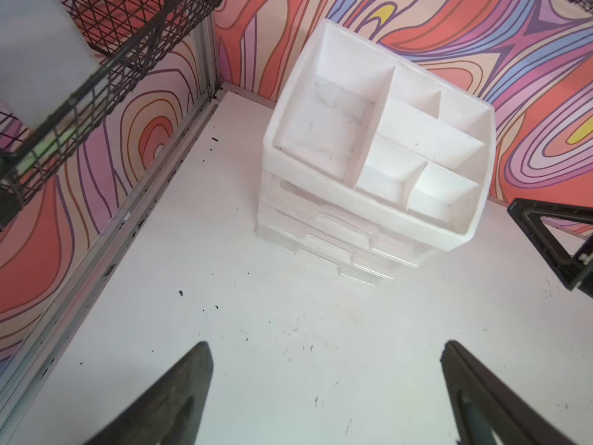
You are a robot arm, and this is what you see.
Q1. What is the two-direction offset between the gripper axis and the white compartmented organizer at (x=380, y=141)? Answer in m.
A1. right 0.056m; up 0.028m

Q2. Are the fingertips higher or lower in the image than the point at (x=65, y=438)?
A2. higher

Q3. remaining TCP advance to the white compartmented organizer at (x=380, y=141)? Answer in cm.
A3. 20.9cm

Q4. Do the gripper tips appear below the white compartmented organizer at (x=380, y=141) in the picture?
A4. yes

